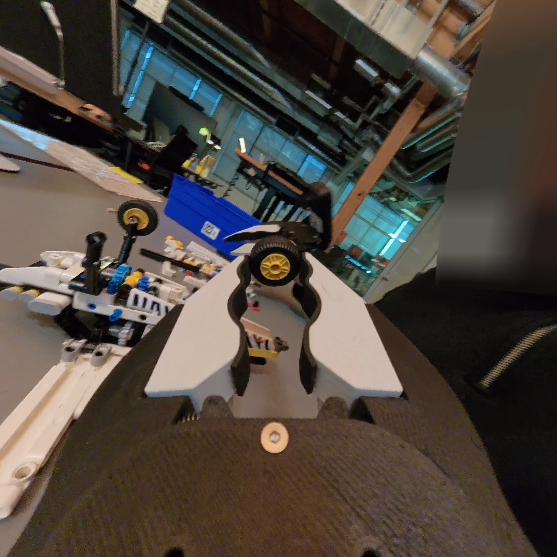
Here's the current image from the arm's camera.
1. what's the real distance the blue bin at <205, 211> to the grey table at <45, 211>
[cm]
30.6 centimeters
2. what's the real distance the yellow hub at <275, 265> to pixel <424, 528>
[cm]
11.1 centimeters
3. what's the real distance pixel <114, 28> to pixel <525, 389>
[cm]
74.2 centimeters
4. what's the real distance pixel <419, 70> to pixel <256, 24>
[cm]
308.1 centimeters
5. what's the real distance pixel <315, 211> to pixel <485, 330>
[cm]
27.4 centimeters
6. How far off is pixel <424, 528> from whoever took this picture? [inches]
1.5 inches
